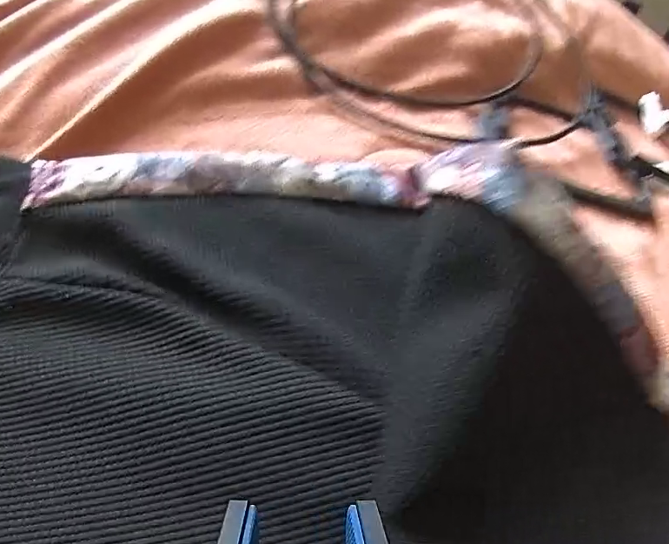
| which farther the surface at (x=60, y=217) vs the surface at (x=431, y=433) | the surface at (x=60, y=217) |
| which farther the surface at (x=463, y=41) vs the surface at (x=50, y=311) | the surface at (x=463, y=41) |
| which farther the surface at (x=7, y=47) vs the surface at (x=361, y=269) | the surface at (x=7, y=47) |
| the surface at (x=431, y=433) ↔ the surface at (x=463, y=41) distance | 26.1 centimeters |
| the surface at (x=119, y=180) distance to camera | 21.1 centimeters |
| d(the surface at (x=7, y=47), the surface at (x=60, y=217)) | 15.0 centimeters |
